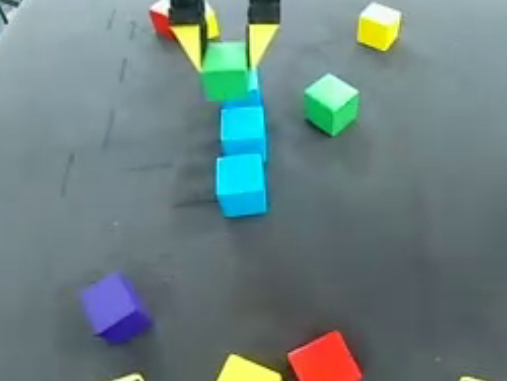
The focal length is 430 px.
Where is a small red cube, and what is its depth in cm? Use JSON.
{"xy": [327, 369], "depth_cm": 21.7}
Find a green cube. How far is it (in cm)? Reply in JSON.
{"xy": [331, 102], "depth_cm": 30.1}
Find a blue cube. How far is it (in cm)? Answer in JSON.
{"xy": [242, 177], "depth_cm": 27.4}
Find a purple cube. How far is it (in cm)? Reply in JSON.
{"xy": [110, 300], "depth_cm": 23.6}
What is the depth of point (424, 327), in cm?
25.4
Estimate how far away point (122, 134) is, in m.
0.33
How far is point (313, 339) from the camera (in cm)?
25.4
